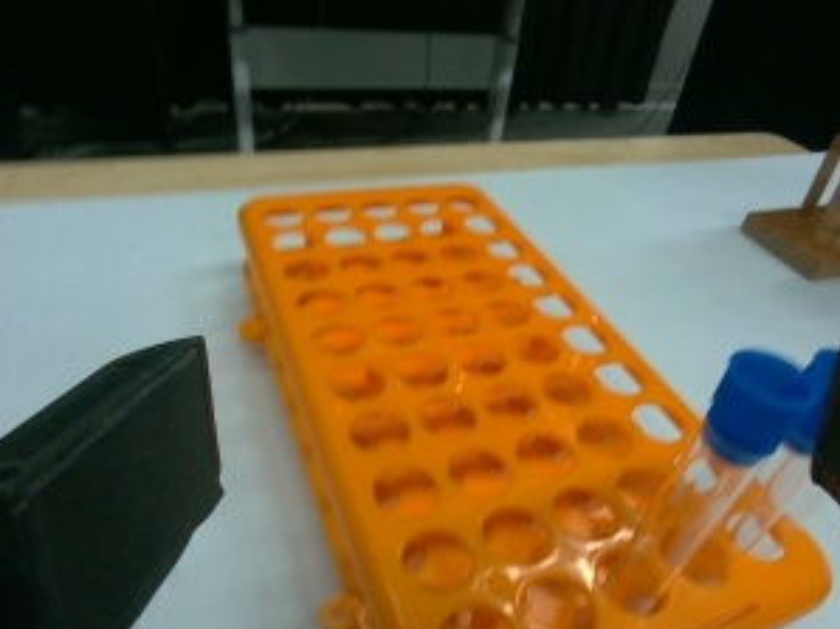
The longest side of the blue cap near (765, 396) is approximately 0.8 inches.
